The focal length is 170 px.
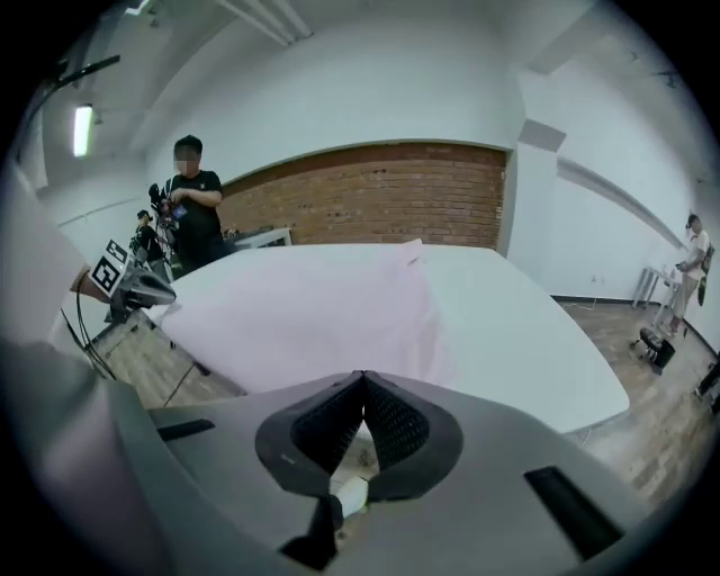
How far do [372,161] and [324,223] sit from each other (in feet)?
2.38

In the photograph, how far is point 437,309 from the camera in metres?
0.25

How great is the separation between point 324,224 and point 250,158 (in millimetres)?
1073

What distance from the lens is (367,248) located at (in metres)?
0.57

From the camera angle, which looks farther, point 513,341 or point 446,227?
point 446,227

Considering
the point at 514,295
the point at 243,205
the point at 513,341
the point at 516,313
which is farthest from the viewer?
the point at 243,205

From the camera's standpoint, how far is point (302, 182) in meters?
1.43

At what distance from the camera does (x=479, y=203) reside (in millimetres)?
1198

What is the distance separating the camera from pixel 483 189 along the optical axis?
1137 millimetres

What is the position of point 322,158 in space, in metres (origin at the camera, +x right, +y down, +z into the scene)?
(-0.379, -1.210, 1.287)

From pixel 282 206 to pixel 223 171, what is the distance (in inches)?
35.95

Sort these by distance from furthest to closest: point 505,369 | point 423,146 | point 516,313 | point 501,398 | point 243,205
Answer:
point 243,205 → point 423,146 → point 516,313 → point 505,369 → point 501,398

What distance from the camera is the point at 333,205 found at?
4.875ft

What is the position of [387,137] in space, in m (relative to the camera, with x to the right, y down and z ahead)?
(0.179, -1.173, 1.029)

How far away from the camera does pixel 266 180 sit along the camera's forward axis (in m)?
1.47

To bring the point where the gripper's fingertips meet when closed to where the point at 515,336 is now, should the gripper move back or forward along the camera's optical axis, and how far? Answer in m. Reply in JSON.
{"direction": "forward", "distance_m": 0.075}

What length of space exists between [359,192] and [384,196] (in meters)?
0.22

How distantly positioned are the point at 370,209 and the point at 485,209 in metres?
1.02

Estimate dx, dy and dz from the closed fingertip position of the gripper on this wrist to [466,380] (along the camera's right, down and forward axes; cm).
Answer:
(11.1, 3.9, 3.9)

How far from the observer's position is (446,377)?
0.504ft

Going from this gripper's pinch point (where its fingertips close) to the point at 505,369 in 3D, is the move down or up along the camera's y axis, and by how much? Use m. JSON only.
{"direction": "down", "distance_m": 0.033}

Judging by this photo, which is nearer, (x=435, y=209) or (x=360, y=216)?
(x=435, y=209)

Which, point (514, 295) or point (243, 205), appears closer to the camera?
point (514, 295)

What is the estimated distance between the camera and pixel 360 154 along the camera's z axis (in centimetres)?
122.5

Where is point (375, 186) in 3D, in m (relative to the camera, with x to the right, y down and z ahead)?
(0.097, -0.914, 1.336)

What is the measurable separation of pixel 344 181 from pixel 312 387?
1.65 m

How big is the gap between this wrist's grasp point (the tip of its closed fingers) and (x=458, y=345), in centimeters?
14.7
